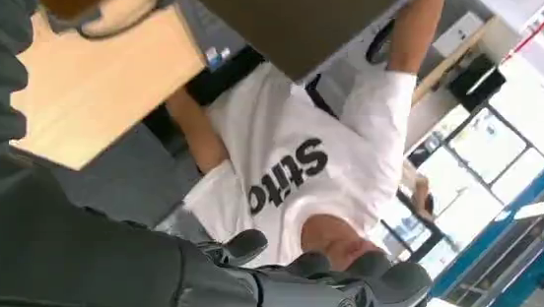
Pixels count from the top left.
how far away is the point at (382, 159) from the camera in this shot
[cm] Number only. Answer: 86.7
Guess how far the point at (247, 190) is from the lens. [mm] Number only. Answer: 925
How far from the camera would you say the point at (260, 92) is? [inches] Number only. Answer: 37.8
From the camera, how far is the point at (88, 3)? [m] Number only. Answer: 0.279
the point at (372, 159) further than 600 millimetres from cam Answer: yes
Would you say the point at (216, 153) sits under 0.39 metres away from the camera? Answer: no
